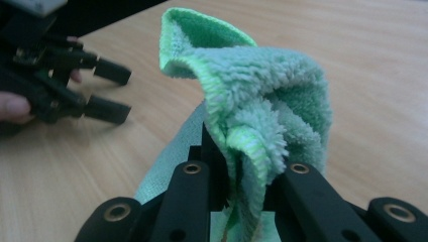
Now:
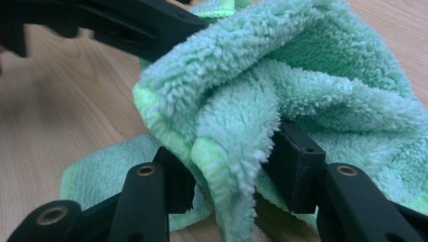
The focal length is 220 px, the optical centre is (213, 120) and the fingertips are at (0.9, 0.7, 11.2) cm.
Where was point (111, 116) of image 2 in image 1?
[97, 175]
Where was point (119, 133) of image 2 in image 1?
[102, 191]
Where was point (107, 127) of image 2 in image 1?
[93, 185]
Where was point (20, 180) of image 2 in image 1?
[21, 229]
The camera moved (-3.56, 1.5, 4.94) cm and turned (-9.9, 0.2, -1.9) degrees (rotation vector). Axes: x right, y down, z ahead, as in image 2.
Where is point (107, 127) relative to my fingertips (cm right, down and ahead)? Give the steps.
Same point in image 1: (93, 185)
Lens distortion: small
With the camera's turn undone = (93, 185) rotated by (9.9, -0.2, 1.9) degrees = (95, 142)
Parallax in y = 142 - 127 = 15 px
Pixels from centre = 142 - 120 = 22 px
Depth = (focal length * move down - pixels from centre * move ahead) / parallax = (220 * 1.5 - 22 * 4.94) / 15 = (330 - 108.68) / 15 = 221.32 / 15 = 14.8 cm
Right of the camera = (x - centre x) * depth / focal length = (107 - 213) * 14.8 / 220 = -7.1 cm
Down from the camera = (y - centre y) * depth / focal length = (127 - 120) * 14.8 / 220 = 0.5 cm
Offset = (right, down, depth) - fingertips = (-7.1, 0.5, 14.8) - (0.9, 0.7, 11.2) = (-8.0, -0.2, 3.6) cm
Is that point where the fingertips would close? no
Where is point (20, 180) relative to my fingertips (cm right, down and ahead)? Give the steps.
Same point in image 1: (21, 229)
Lens distortion: small
With the camera's turn undone = (21, 229) rotated by (9.9, -0.2, 1.9) degrees = (29, 179)
Parallax in x = 29 - 20 = 9 px, too small to triangulate
Estimated depth ~ 12.9 cm
Right of the camera = (x - centre x) * depth / focal length = (20 - 213) * 12.9 / 220 = -11.3 cm
Down from the camera = (y - centre y) * depth / focal length = (180 - 120) * 12.9 / 220 = 3.5 cm
Offset = (right, down, depth) - fingertips = (-11.3, 3.5, 12.9) - (0.9, 0.7, 11.2) = (-12.2, 2.8, 1.7) cm
Is that point where the fingertips would close? no
